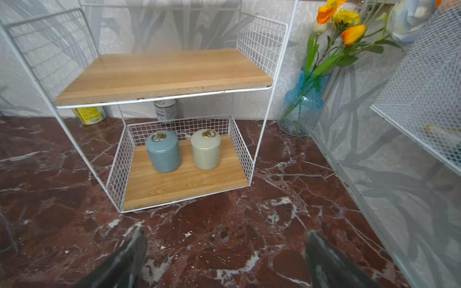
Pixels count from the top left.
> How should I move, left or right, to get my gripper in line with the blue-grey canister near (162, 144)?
left
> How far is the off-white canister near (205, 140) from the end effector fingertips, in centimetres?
30.1 cm
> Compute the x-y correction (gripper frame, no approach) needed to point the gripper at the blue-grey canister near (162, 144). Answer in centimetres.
left: 14.7 cm and down: 7.7 cm
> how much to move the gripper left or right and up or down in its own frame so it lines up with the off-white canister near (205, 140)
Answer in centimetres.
left: 5.0 cm and down: 7.5 cm
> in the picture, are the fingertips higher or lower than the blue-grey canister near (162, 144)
lower
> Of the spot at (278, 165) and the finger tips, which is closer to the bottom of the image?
the finger tips
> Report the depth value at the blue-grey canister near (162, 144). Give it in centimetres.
37.2 cm
